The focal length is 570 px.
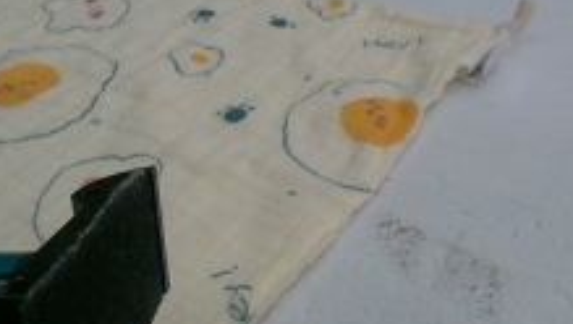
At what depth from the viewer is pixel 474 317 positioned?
0.17 metres

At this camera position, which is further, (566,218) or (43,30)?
(43,30)

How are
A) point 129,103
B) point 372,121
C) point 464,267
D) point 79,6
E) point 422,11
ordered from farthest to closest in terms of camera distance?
point 79,6 > point 422,11 > point 129,103 > point 372,121 > point 464,267

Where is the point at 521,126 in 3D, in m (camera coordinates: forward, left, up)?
(0.244, -0.104, 0.016)

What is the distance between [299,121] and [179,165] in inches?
2.23

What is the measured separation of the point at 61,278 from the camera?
69 millimetres

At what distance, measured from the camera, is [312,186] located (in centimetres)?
22.5

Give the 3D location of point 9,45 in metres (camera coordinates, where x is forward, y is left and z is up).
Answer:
(0.324, 0.151, 0.064)

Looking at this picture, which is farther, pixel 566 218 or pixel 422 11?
pixel 422 11

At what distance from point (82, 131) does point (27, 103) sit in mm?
40

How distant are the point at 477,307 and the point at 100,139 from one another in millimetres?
172

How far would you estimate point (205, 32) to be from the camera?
323mm

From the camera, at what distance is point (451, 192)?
218mm

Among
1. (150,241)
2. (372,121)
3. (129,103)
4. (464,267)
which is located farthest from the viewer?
(129,103)

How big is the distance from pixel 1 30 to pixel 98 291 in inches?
12.07

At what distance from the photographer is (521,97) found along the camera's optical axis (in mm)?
260

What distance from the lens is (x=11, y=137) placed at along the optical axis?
0.26m

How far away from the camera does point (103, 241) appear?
0.08 m

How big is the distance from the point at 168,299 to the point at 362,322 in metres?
0.06

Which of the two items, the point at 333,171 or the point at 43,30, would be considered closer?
the point at 333,171

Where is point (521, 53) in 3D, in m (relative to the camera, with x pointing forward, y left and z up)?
(0.288, -0.123, 0.057)

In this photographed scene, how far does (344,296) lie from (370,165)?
6.5cm

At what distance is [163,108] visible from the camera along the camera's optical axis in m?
0.27
